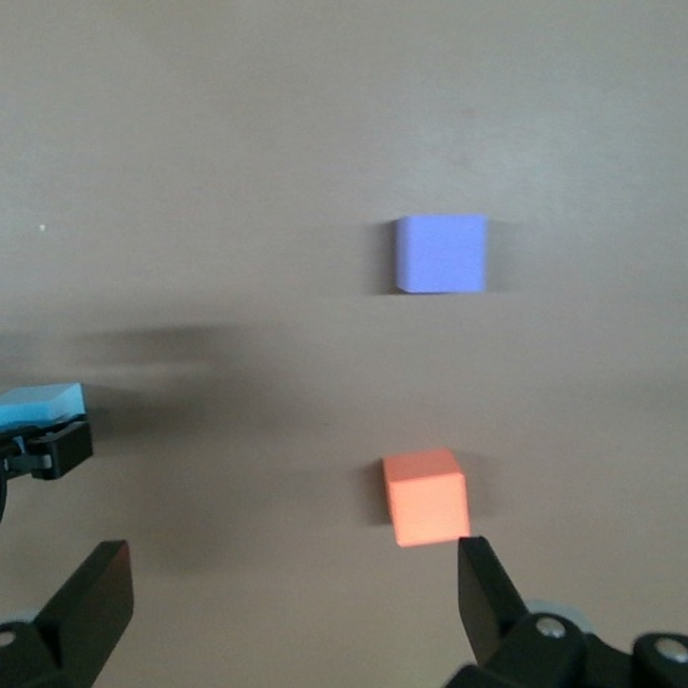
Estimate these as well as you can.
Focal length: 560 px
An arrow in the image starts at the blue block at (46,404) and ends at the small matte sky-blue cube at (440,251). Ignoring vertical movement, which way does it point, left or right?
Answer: right
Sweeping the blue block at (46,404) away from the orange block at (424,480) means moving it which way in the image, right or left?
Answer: left
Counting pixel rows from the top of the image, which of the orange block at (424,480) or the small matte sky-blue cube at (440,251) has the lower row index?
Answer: the small matte sky-blue cube
